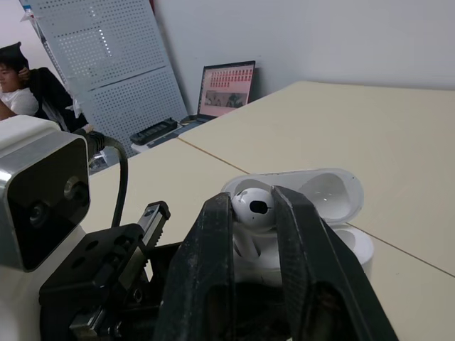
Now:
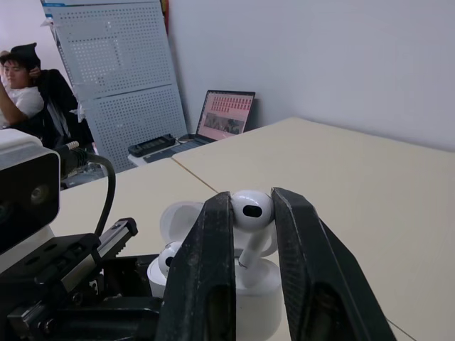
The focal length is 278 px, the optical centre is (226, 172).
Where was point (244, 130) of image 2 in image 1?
[247, 102]
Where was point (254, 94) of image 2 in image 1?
[254, 63]
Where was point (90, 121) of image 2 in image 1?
[88, 114]
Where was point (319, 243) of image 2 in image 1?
on the gripper
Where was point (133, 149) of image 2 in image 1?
[135, 138]
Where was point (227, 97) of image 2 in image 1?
[226, 70]
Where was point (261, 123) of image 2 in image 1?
[266, 92]
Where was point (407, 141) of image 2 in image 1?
[428, 89]
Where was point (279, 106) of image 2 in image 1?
[282, 72]
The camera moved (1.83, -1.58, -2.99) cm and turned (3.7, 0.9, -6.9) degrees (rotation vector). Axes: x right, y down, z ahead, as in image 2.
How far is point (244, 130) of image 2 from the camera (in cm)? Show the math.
Match in image 1: (247, 102)
Lens distortion: small
Corrected for the turn = (247, 102) rotated by (-3.7, -0.9, 6.9) degrees = (249, 124)
Shift in y = 124 - 130 = -6 px, too small to triangulate
Depth by eye ≈ 90.3 cm
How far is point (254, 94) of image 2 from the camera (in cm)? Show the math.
Match in image 1: (254, 63)
Lens distortion: small
Corrected for the turn = (254, 63) rotated by (-3.7, -0.9, 6.9) degrees = (261, 87)
Shift in x = 261 - 254 = 7 px, too small to triangulate
Depth by eye ≈ 88.7 cm
